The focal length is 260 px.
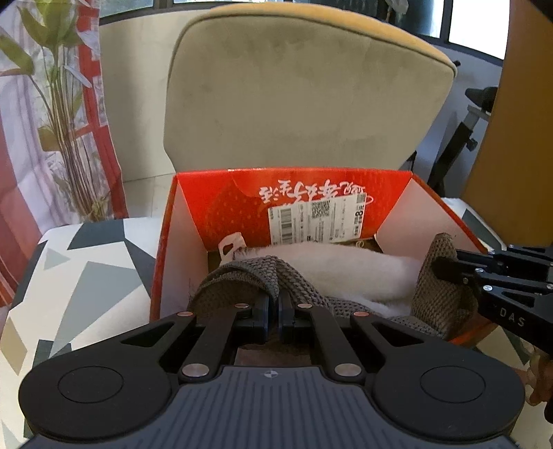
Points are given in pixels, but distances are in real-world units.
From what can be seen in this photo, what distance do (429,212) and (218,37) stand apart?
1.030ft

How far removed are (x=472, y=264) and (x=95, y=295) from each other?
0.410 meters

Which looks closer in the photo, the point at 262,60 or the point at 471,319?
the point at 471,319

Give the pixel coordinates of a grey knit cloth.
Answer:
[238,276]

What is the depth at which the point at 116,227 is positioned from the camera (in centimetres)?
37.4

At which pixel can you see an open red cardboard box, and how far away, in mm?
(221, 204), 287 mm

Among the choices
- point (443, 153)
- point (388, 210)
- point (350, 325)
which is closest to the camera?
point (350, 325)

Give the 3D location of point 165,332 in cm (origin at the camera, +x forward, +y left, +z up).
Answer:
(8.2, 3.8, -3.5)

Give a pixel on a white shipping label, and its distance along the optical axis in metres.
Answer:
[318,221], 0.328 metres

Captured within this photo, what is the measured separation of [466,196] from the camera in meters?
0.562

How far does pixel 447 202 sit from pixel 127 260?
66.1cm

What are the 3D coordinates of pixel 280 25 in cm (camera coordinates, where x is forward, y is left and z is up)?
(19.2, -0.8, 20.3)

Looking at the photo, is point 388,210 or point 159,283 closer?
point 159,283

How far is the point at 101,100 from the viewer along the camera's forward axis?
51.0 centimetres

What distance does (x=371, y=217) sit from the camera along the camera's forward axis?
344 mm

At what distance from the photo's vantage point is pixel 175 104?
28.7 centimetres

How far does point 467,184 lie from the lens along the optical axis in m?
0.554

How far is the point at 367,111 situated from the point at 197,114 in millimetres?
219

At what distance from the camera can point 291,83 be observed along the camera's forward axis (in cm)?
25.6

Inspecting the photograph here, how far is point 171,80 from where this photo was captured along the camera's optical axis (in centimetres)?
25.7

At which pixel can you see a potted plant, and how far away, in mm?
[66,121], 375 mm
